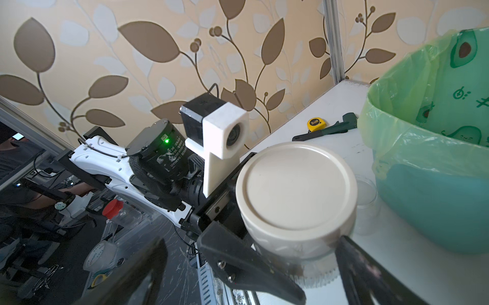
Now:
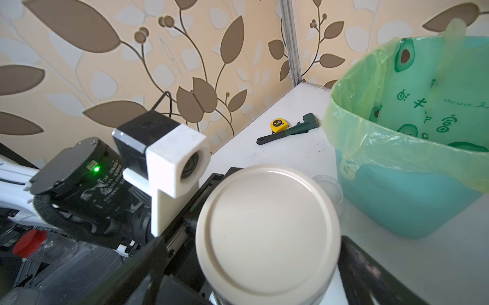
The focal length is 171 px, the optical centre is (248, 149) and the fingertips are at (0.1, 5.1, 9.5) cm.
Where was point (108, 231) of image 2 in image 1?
[172, 192]
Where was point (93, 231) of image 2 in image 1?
[162, 189]
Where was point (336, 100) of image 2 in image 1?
[372, 100]
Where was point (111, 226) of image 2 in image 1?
[174, 189]
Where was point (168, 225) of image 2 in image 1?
[215, 188]
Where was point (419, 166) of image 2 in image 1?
[458, 168]
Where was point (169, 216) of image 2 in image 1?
[216, 180]
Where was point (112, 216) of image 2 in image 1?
[175, 180]
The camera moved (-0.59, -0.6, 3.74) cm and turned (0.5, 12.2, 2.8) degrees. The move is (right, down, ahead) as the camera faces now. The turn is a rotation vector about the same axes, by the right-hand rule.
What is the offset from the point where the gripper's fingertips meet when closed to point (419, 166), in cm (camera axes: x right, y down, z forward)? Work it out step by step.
In image 1: (458, 168)
Lens distortion: small
With the camera's turn undone = (458, 168) rotated by (-0.5, -12.2, -2.8) degrees = (385, 158)
Disparity in x = 385 - 419 = -34 px
Pixels from centre = 385 - 248 = 137 px
Depth = (focal length · move right - pixels from centre · move ahead) / disparity = (171 · (-0.59) - 137 · 3.74) / (-34) = (-100.89 - 512.38) / (-34) = -613.27 / (-34) = 18.0 cm
Right of the camera = (x - centre x) · depth / focal length = (419 - 248) · 18.0 / 171 = 18.0 cm
Down from the camera = (y - centre y) · depth / focal length = (166 - 149) · 18.0 / 171 = 1.8 cm
Offset = (right, down, depth) - fingertips = (18.0, 1.8, 18.0) - (0.1, 5.1, 9.5) = (17.9, -3.3, 8.5) cm
If I closed now, would that point be between the fingertips? no
